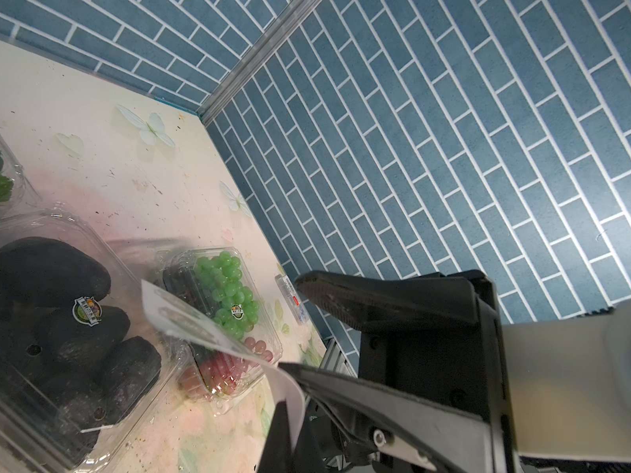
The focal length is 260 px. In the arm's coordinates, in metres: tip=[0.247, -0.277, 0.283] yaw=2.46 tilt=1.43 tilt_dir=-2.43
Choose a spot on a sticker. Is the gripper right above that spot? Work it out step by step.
Sticker: pixel (86, 309)
Going straight down, the gripper lands: below the picture
Gap right in the picture ≈ -0.047 m
Gap up in the picture ≈ 0.101 m
Picture right, in the arm's axes = (cos(yaw), sin(yaw)) = (cos(2.46), sin(2.46)) = (-0.777, 0.630)
Picture up, in the arm's axes = (-sin(yaw), cos(yaw)) = (-0.630, -0.777)
Move = gap right × picture right + gap up × picture up = -0.047 × (-0.777, 0.630) + 0.101 × (-0.630, -0.777) = (-0.027, -0.108) m
Target = tip + move = (0.247, -0.277) + (-0.027, -0.108) = (0.220, -0.385) m
Distance to move = √((-0.027)² + (-0.108)²) = 0.111 m
Lined up (within 0.02 m)? 0.111 ≥ 0.02, so no
